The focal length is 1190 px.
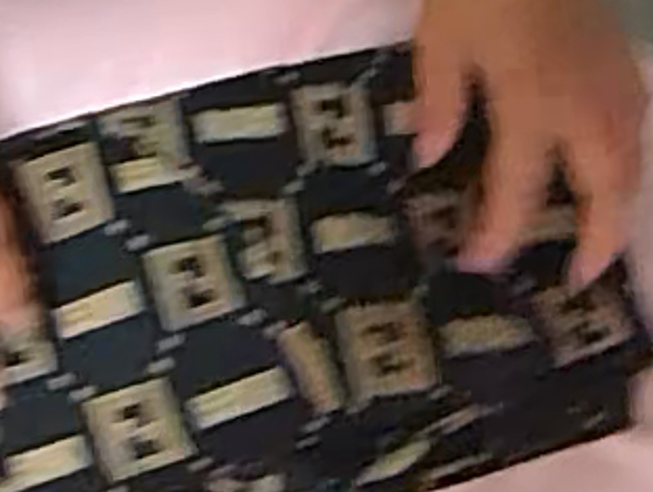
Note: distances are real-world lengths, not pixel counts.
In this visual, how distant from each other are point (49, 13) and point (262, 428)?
23.7cm

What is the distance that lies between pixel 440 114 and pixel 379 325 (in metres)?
0.088

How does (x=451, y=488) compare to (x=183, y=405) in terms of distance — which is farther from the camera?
(x=451, y=488)

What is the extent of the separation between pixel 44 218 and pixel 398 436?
0.170 metres

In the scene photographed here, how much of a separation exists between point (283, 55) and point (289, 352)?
170mm

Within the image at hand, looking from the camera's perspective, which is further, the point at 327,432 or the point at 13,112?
the point at 13,112

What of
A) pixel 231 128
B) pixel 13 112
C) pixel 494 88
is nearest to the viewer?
pixel 494 88

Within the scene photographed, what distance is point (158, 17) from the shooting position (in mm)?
585

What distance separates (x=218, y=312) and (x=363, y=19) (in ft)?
0.579

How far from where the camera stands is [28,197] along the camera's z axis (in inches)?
19.03

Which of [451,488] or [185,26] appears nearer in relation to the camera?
[451,488]

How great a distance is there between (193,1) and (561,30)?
0.213 metres

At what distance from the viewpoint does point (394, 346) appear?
479 mm

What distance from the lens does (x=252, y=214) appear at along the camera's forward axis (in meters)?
0.493

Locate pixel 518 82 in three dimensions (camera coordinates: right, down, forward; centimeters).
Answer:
(7.2, -6.1, 44.1)

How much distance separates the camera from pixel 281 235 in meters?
0.487

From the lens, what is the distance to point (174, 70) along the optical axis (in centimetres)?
58.2

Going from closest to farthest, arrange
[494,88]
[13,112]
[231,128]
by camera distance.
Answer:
1. [494,88]
2. [231,128]
3. [13,112]

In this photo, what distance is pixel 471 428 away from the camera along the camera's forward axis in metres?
0.524

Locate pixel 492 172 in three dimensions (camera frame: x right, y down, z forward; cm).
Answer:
(6.4, -2.8, 45.9)

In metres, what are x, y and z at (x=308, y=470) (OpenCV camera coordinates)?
(-0.007, 0.091, 0.495)

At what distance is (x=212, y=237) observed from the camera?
0.492 m

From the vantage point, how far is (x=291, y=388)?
1.571 feet
